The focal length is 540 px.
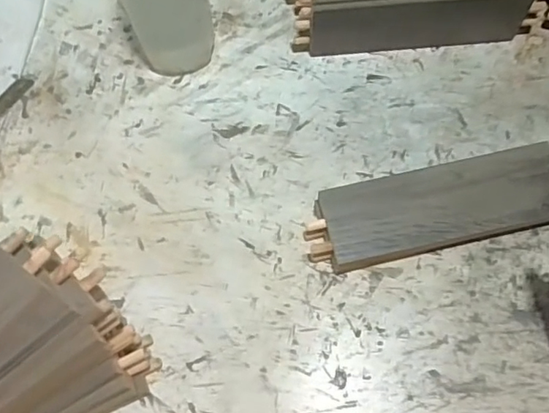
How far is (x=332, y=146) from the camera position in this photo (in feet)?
1.677

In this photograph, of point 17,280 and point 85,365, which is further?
point 85,365

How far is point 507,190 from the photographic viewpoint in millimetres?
455

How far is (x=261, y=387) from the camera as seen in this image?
428 millimetres

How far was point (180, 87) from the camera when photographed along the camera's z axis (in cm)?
54.1

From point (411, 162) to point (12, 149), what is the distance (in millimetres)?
381

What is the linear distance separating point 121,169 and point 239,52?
0.564ft

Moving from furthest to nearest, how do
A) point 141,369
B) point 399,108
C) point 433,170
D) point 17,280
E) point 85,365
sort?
1. point 399,108
2. point 433,170
3. point 141,369
4. point 85,365
5. point 17,280

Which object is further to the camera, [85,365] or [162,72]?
[162,72]

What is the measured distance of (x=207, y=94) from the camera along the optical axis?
537 mm

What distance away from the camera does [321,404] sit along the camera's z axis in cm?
42.1

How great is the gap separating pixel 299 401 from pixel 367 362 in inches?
2.46

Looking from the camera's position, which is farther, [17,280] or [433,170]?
[433,170]

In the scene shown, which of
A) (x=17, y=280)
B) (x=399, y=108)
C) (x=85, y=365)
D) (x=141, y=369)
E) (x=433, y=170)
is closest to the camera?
(x=17, y=280)

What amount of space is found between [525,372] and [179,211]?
0.316 metres

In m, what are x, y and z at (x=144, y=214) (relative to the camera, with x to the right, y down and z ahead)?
(-0.118, 0.007, 0.490)

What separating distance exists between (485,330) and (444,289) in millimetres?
44

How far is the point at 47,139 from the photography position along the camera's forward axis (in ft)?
1.724

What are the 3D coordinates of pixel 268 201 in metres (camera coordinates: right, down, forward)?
(-0.005, -0.005, 0.491)

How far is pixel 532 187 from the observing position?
457 millimetres

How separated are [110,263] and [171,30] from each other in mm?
213

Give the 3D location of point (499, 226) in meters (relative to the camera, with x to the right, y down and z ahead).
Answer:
(0.182, 0.016, 0.439)

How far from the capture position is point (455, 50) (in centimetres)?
55.1
